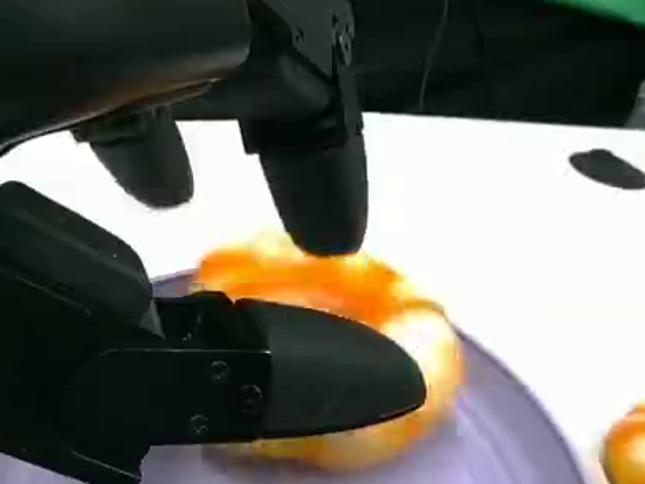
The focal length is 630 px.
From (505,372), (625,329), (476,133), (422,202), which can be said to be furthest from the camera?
(476,133)

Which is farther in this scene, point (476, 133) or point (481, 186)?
point (476, 133)

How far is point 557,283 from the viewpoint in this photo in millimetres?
369

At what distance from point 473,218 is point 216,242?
0.558 feet

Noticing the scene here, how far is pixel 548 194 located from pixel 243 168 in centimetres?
21.6

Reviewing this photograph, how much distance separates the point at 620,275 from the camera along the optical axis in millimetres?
387

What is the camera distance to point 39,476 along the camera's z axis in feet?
0.66

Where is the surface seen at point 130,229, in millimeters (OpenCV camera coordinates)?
(-105, -7, 337)

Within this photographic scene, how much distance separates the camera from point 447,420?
25.5 cm

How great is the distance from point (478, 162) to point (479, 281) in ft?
0.50

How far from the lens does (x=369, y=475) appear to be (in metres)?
0.23

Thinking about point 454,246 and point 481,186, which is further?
point 481,186

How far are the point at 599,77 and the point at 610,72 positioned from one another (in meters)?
0.01

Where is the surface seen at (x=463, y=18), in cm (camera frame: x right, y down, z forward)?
(16.0, -25.7, 73.2)

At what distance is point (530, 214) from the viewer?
43.0 cm

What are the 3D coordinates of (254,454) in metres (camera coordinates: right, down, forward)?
(-0.025, 0.078, 0.228)

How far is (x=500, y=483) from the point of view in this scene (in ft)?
0.77

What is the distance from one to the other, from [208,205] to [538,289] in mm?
193

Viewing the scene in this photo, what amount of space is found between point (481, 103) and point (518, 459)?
0.62 meters

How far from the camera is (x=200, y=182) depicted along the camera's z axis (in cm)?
39.1

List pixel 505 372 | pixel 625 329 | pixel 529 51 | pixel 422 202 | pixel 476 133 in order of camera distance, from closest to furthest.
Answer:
pixel 505 372 < pixel 625 329 < pixel 422 202 < pixel 476 133 < pixel 529 51

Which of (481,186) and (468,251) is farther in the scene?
(481,186)

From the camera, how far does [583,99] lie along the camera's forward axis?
81.2 cm
